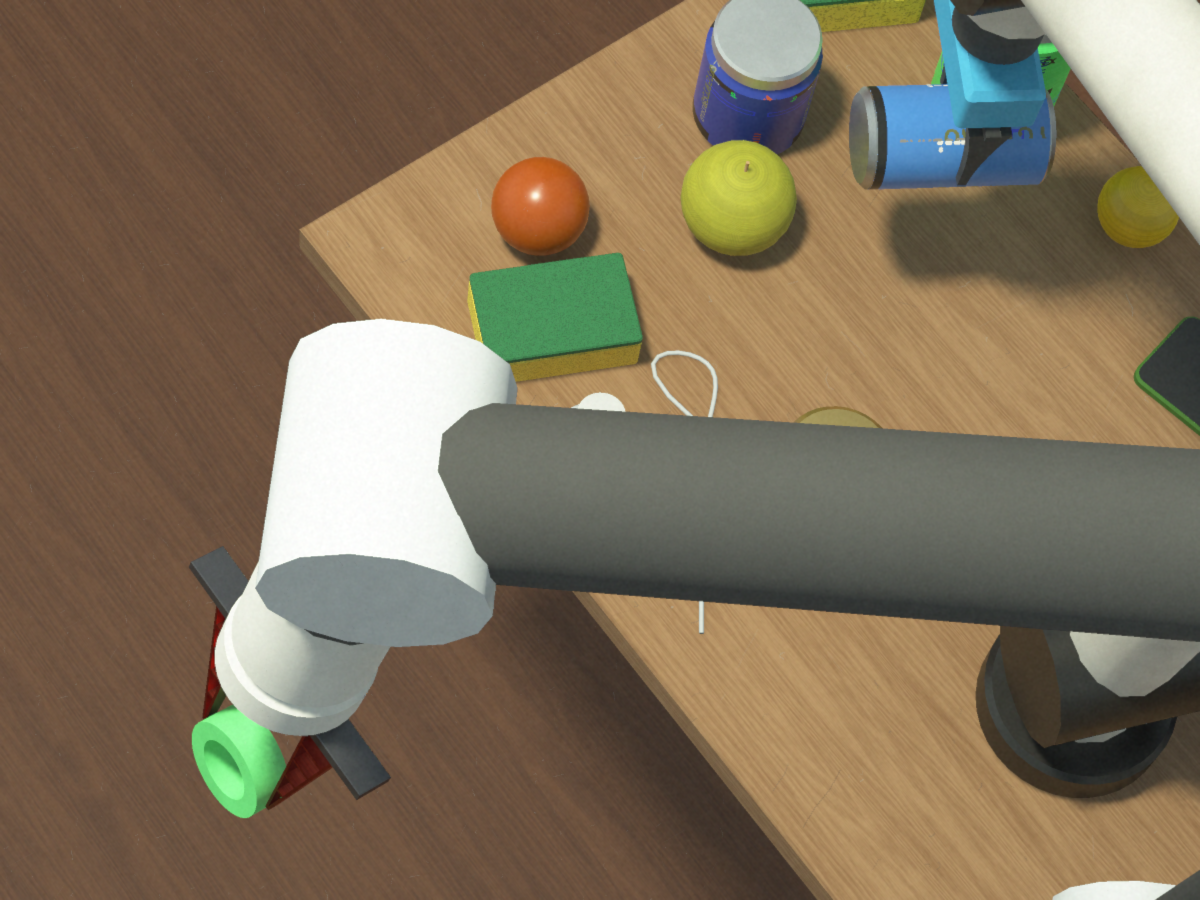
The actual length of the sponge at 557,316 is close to 0.11 m.
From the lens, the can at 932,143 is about 1.73 m away.
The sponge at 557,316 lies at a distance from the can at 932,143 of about 0.27 m.
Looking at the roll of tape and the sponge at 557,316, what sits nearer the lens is the roll of tape.
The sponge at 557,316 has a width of 0.08 m.
